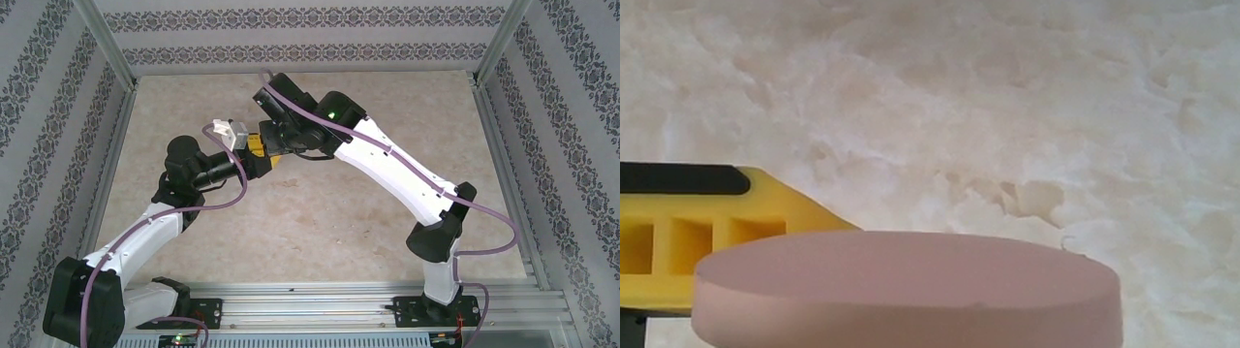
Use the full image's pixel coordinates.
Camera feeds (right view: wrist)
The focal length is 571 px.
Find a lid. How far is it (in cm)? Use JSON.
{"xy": [905, 299], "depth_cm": 6.5}
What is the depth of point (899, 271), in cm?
7.6
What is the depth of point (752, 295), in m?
0.067
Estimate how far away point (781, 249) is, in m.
0.089
